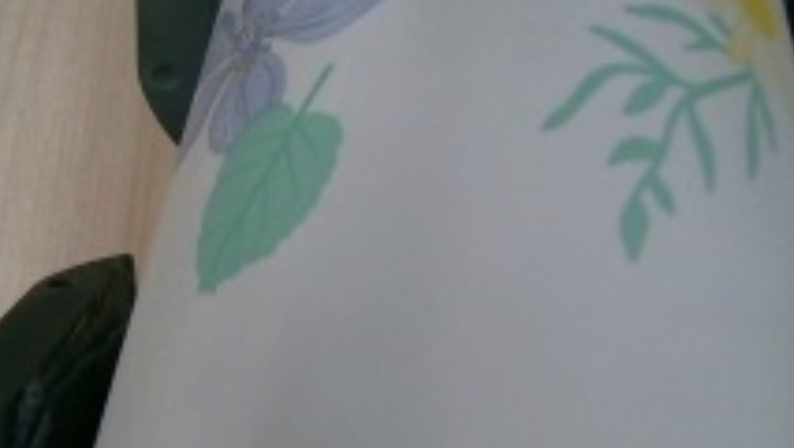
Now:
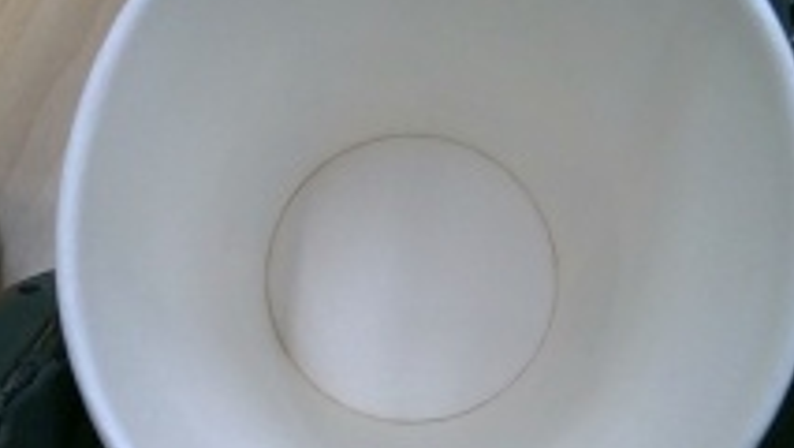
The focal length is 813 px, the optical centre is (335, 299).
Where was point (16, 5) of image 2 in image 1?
out of view
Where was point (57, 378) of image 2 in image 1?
on the gripper
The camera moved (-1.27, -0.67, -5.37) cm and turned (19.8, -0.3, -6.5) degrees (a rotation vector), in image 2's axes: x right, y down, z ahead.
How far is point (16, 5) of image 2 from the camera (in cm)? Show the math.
Match in image 1: out of view, so can't triangulate
Depth ~ 27.2 cm
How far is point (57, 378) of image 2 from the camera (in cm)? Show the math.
Match in image 1: it moves with the camera, so can't triangulate
Depth ~ 7.8 cm
